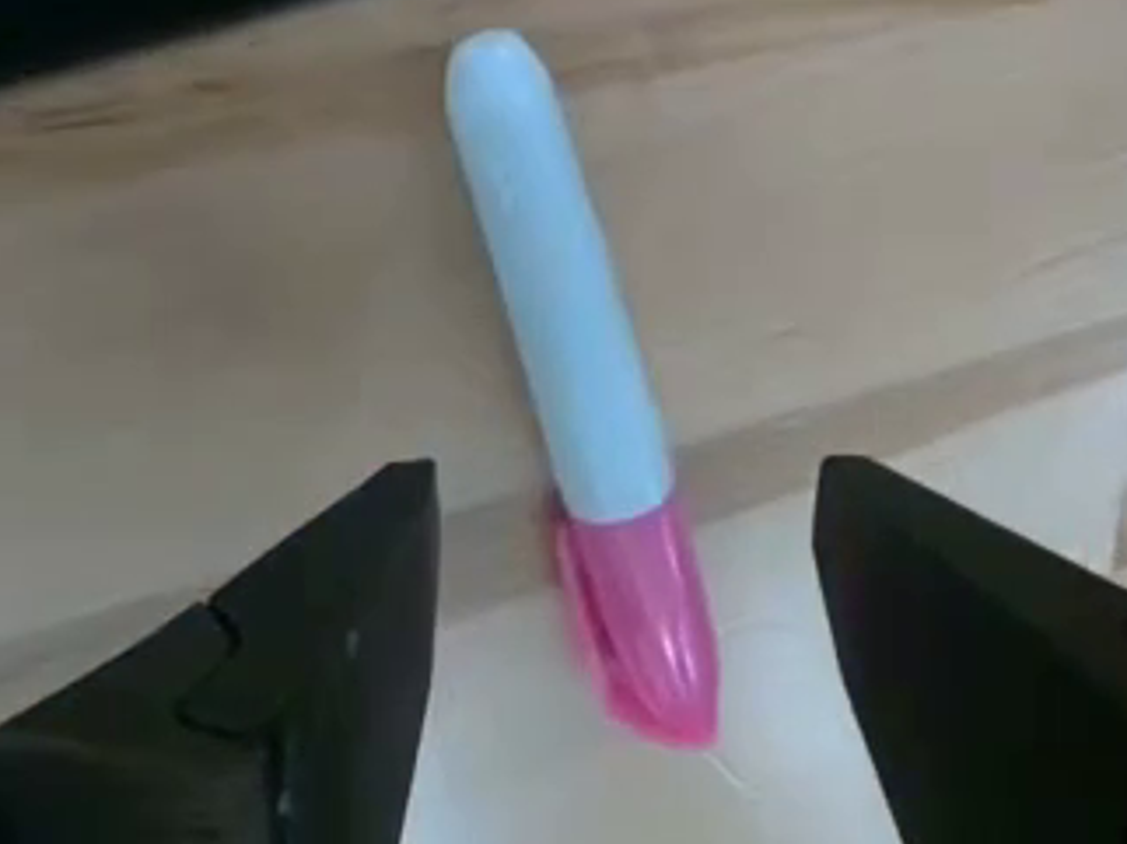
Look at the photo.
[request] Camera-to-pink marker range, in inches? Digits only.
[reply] 4.6
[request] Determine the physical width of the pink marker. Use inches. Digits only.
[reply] 0.5
